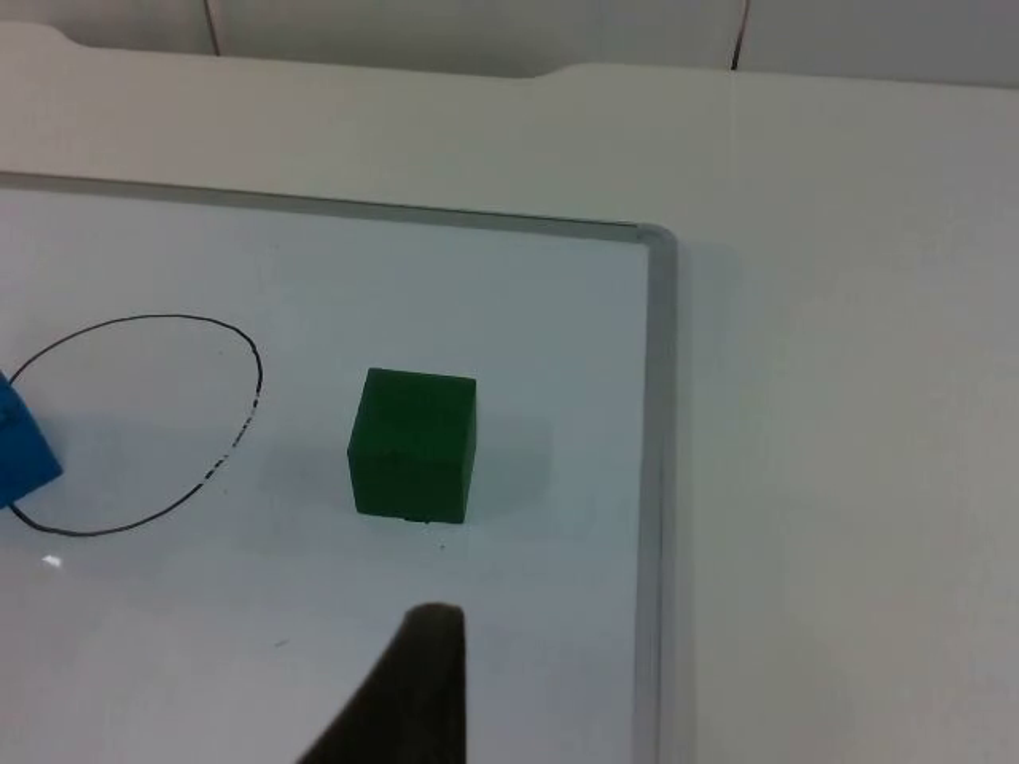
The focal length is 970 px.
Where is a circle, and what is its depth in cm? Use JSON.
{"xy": [136, 424], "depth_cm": 48.0}
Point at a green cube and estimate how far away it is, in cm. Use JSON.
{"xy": [413, 446], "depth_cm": 41.1}
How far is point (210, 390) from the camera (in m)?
0.496
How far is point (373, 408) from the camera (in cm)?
42.4
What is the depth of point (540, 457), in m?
0.470
